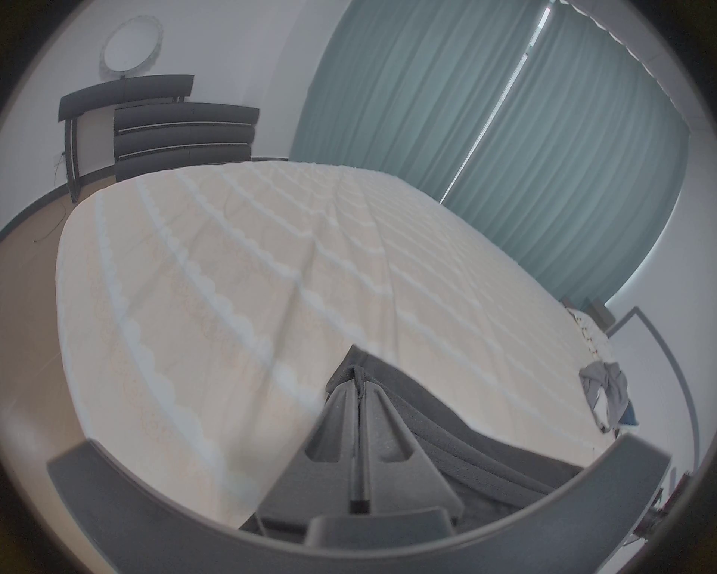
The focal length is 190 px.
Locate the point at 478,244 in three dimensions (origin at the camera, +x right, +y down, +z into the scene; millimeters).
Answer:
(535, -190, 760)

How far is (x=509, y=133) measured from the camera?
88.5 centimetres

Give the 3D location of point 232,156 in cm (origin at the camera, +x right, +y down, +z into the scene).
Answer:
(-110.9, -116.0, 132.9)

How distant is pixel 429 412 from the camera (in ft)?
0.432

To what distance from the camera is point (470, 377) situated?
0.658 ft

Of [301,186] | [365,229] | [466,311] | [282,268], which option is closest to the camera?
[282,268]

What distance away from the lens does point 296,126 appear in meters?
1.580

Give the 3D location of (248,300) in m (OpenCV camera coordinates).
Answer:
(-0.097, 0.012, 0.159)

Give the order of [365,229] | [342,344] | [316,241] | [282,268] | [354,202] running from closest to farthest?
[342,344] → [282,268] → [316,241] → [365,229] → [354,202]

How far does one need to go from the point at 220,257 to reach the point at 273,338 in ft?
0.361

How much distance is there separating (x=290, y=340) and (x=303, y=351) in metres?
0.013

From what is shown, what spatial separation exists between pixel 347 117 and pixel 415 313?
1915 mm

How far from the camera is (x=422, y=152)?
1.260 meters

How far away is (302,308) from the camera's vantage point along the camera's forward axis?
0.179m

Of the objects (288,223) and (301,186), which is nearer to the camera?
(288,223)

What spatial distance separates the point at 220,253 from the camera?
7.07 inches

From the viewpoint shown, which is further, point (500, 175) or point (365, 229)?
point (500, 175)

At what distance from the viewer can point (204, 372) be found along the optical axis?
105 mm

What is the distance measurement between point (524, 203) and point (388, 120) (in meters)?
1.213

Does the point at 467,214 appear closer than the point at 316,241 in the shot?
No

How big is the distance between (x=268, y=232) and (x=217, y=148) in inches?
69.87

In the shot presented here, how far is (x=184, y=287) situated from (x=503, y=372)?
40.3 centimetres

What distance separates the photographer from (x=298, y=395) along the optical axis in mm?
124
